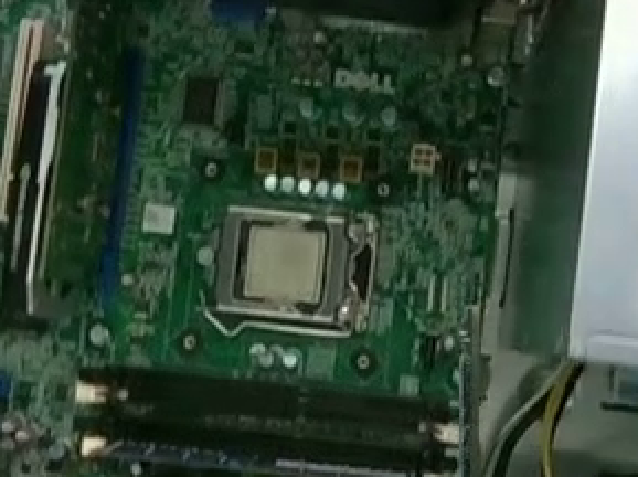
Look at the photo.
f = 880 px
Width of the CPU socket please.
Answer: 6.6 centimetres
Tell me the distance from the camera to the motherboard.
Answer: 37.4 centimetres
